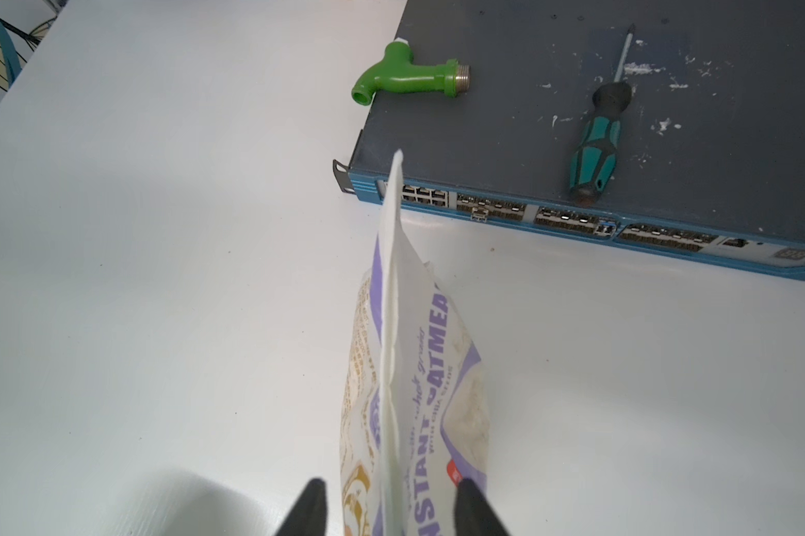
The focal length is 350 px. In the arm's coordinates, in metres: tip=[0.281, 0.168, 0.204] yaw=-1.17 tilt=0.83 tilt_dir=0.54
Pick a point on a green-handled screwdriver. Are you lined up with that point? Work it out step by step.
Green-handled screwdriver: at (594, 160)
Going straight down, the gripper lands at: (391, 496)
Offset right in the image ≈ 0.128 m
Offset up in the image ≈ 0.188 m
Image right, in the arm's axes = (cos(yaw), sin(yaw)) = (cos(-1.17), sin(-1.17)) = (0.390, -0.921)
Image up, in the arm's axes = (-sin(yaw), cos(yaw)) = (0.921, 0.390)
Move = offset right × image right + offset up × image up = 0.128 × (0.390, -0.921) + 0.188 × (0.921, 0.390) = (0.223, -0.045) m
New position = tip + move = (0.281, 0.168) + (0.223, -0.045) = (0.504, 0.123) m
Length of the move = √(0.223² + (-0.045)²) = 0.227 m
Lined up (within 0.02 m)? 0.227 ≥ 0.02, so no
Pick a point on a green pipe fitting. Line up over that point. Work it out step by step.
Green pipe fitting: at (395, 76)
Going straight down, the gripper lands at: (391, 496)
Offset right in the image ≈ -0.018 m
Offset up in the image ≈ 0.299 m
Image right, in the arm's axes = (cos(yaw), sin(yaw)) = (cos(-1.17), sin(-1.17)) = (0.390, -0.921)
Image up, in the arm's axes = (-sin(yaw), cos(yaw)) = (0.921, 0.390)
Move = offset right × image right + offset up × image up = -0.018 × (0.390, -0.921) + 0.299 × (0.921, 0.390) = (0.268, 0.133) m
New position = tip + move = (0.281, 0.168) + (0.268, 0.133) = (0.549, 0.301) m
Length of the move = √(0.268² + 0.133²) = 0.299 m
Lined up before moving (within 0.02 m)? 0.299 ≥ 0.02, so no
